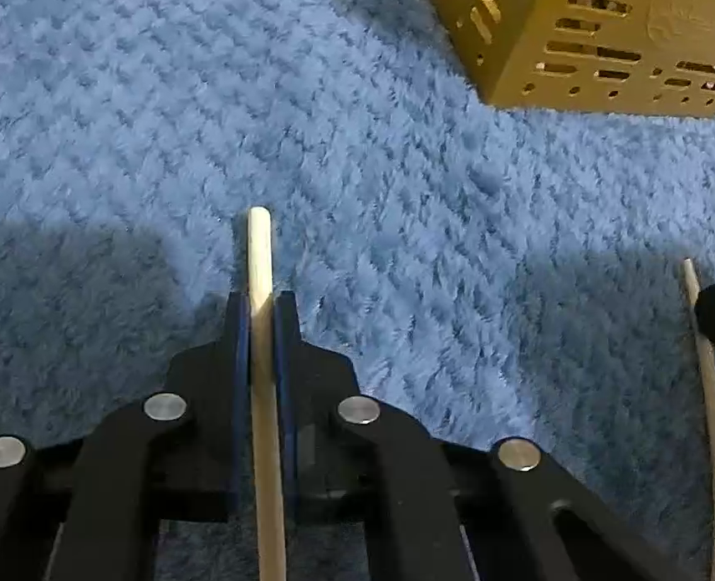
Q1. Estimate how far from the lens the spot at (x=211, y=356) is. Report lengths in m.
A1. That's 0.097 metres.

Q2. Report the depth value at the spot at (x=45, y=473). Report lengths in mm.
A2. Estimated at 68 millimetres.

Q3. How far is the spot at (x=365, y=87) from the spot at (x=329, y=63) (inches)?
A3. Best guess: 0.7 inches.

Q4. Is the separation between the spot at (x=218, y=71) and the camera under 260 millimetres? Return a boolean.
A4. true

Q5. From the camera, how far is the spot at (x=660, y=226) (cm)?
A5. Roughly 17.7 centimetres from the viewpoint.

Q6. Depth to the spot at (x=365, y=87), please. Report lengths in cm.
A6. 17.3 centimetres, roughly.

